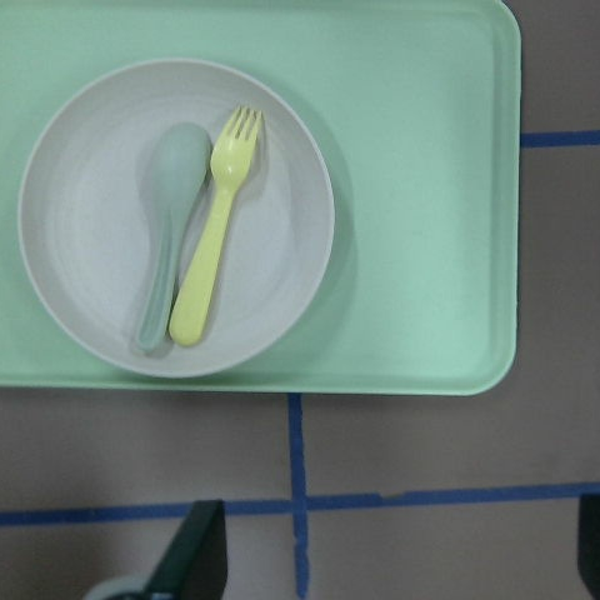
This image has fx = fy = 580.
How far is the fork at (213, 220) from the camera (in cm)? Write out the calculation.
Actual size ≈ 16.2 cm
Edge pixels: (180, 344), (245, 106)
Size in the image = √((245 − 180)² + (344 − 106)²) = 247 px
Distance = focal length × actual size ÷ size in the image = 580 × 16.2 ÷ 247 = 38.0 cm
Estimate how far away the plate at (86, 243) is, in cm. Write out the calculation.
Actual size ≈ 20.1 cm
Edge pixels: (176, 59), (176, 376)
Size in the image = 376 − 59 = 317 px
Distance = focal length × actual size ÷ size in the image = 580 × 20.1 ÷ 317 = 36.8 cm
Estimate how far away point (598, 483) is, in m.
0.392
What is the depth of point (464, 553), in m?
0.390
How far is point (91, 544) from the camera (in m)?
0.387
